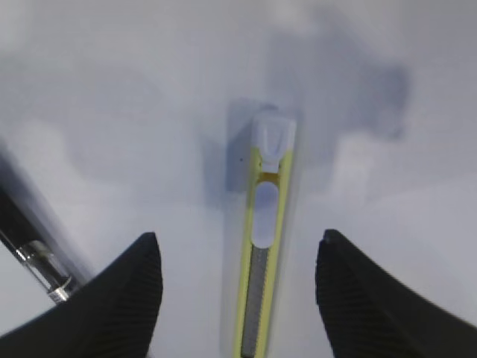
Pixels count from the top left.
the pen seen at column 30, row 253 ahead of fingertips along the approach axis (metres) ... 0.026
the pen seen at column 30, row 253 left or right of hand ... left
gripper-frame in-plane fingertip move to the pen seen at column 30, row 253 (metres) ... left by 0.084, then down by 0.023
